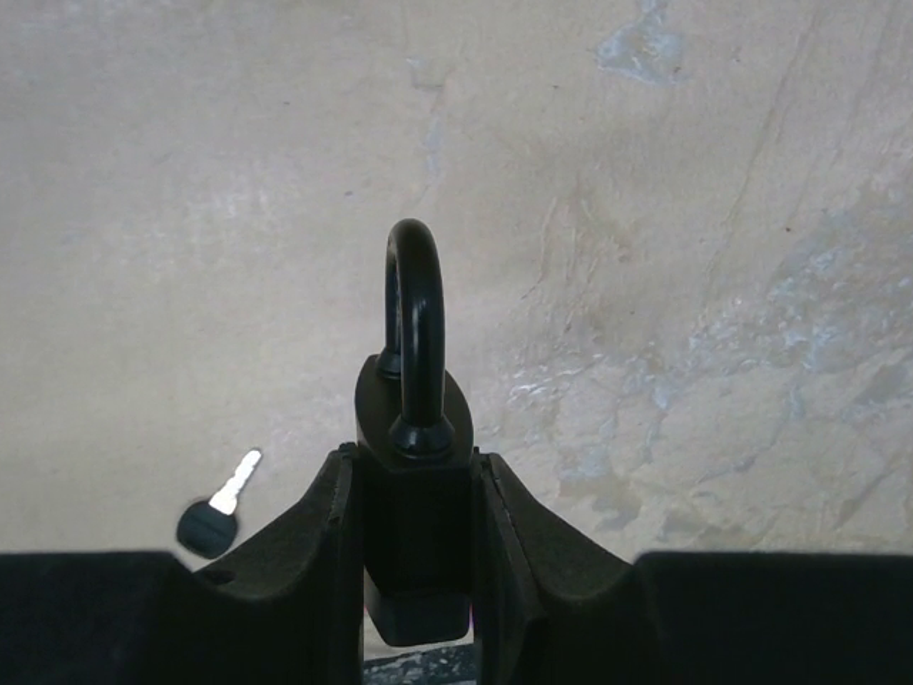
Input: To bring the camera into contact with one of the black padlock or the key at (208, 527), which needs less travel?
Output: the black padlock
Input: Suppose the black padlock was accidentally set down in the key at (208, 527)'s spot. To return it, should it go left or right in this view?
Output: right
Input: Scanning the image column by column from right to left, which do you reach first, the black padlock or the key at (208, 527)?
Output: the black padlock
Input: Reading the picture downward from its upper edge, which comes last, the key at (208, 527) or the black padlock?
Output: the key
Input: With only the camera's flash as light, would the black padlock receive less flash light than the key at (208, 527)?
Output: no
